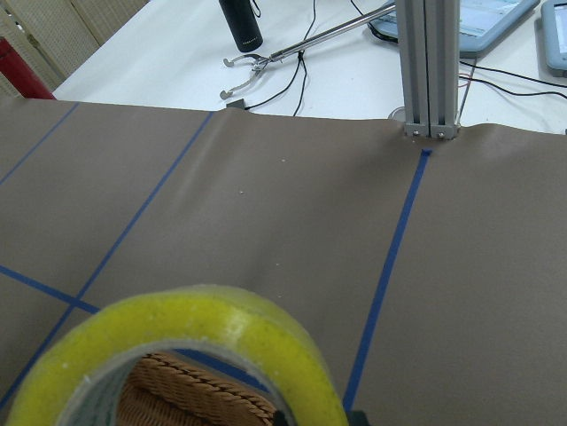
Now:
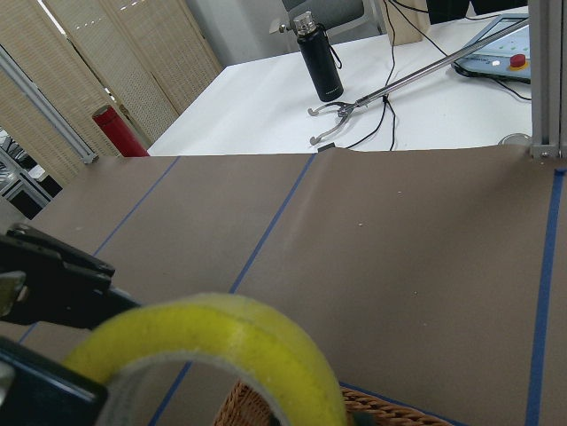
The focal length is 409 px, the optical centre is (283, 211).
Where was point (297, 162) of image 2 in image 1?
[195, 120]
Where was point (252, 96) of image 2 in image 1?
[171, 38]
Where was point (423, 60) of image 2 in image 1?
[344, 16]
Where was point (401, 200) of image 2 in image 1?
[284, 169]
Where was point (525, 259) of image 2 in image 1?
[378, 237]
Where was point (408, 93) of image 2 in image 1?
[323, 51]
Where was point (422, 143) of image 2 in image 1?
[326, 106]
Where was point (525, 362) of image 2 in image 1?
[356, 335]
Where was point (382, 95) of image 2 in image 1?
[297, 51]
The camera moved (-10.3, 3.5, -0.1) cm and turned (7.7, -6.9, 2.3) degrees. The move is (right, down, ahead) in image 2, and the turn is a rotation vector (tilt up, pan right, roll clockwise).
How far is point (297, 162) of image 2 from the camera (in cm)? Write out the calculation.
Match in image 1: (195, 120)
Lens distortion: small
Corrected for the turn = (195, 120) rotated by (-7.7, 6.9, -2.3) degrees = (244, 180)
Shift in x = 244 - 297 = -53 px
Pixels from centre = 244 - 283 = -39 px
Depth = (focal length · move right - pixels from centre · move ahead) / shift = (409 · (-10.3) - (-39) · (-0.1)) / (-53) = (-4212.7 - 3.9) / (-53) = -4216.6 / (-53) = 79.6 cm
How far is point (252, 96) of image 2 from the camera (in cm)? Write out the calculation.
Match in image 1: (171, 38)
Lens distortion: small
Corrected for the turn = (171, 38) rotated by (-7.7, 6.9, -2.3) degrees = (221, 106)
Shift in x = 221 - 252 = -31 px
Pixels from centre = 221 - 283 = -62 px
Depth = (focal length · move right - pixels from centre · move ahead) / shift = (409 · (-10.3) - (-62) · (-0.1)) / (-31) = (-4212.7 - 6.2) / (-31) = -4218.9 / (-31) = 136.1 cm
